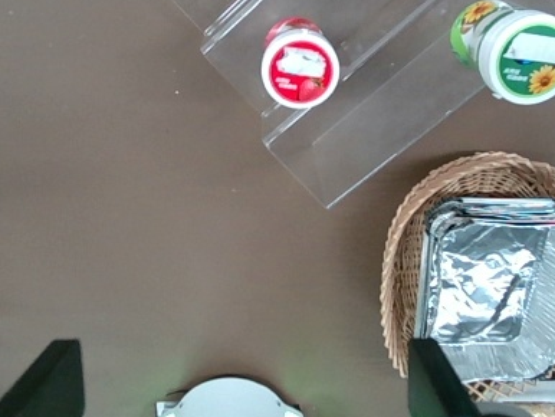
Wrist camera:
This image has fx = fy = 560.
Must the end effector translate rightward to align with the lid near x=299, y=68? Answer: Yes
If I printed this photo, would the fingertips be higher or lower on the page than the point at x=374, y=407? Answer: Higher
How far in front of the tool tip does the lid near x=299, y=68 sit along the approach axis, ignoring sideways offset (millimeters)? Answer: About 247 millimeters
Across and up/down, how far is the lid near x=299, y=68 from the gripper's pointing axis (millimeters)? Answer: Right: 20 millimeters; up: 81 millimeters
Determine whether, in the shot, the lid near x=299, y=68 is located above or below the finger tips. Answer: Above
